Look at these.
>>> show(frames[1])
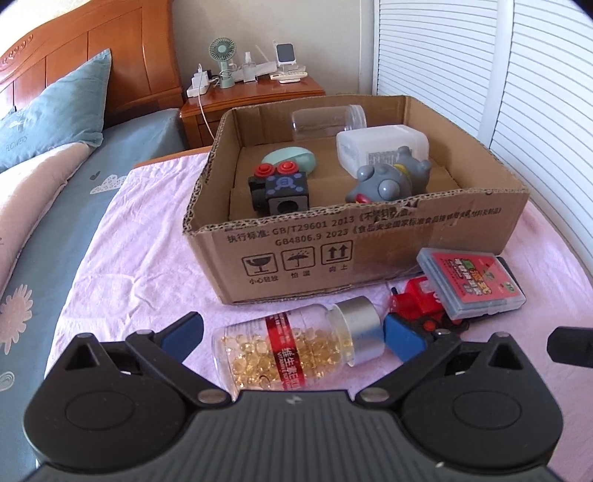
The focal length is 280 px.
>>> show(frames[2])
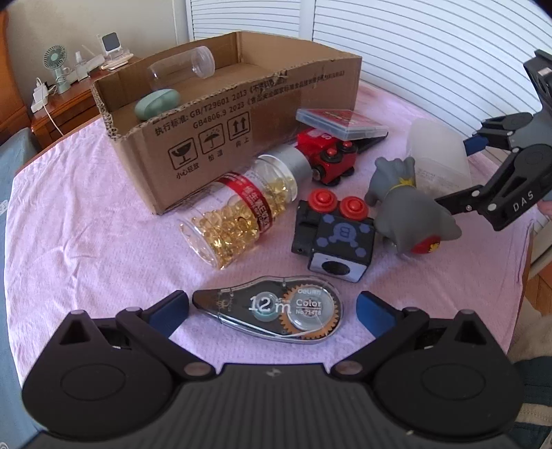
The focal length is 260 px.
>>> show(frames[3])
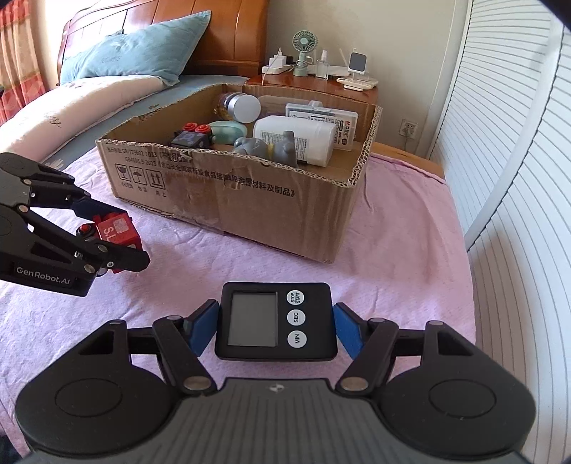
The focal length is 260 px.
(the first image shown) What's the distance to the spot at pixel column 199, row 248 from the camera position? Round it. Approx. 0.15 m.
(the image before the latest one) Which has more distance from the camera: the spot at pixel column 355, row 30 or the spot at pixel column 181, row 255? The spot at pixel column 355, row 30.
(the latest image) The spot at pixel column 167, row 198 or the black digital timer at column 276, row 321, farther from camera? The spot at pixel column 167, row 198.
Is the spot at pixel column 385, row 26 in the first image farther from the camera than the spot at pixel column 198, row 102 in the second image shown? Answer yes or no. Yes.
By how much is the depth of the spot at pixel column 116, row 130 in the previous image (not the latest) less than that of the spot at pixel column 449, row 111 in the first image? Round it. 0.52 m.
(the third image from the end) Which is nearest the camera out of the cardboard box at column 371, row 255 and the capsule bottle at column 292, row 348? The capsule bottle.
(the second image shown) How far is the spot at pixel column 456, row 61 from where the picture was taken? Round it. Approx. 0.33 m.
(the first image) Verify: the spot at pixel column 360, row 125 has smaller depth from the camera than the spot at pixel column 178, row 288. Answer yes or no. No.
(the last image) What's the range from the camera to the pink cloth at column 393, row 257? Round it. Approx. 0.22 m.
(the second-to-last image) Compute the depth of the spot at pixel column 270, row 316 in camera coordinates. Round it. Approx. 0.14 m.
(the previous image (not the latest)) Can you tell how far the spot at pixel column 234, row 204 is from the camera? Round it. Approx. 0.14 m.
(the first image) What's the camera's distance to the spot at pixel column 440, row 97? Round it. Approx. 0.68 m.
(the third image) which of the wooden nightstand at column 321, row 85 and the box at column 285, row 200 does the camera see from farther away The wooden nightstand.
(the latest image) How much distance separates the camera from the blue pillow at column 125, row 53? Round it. Approx. 0.80 m.
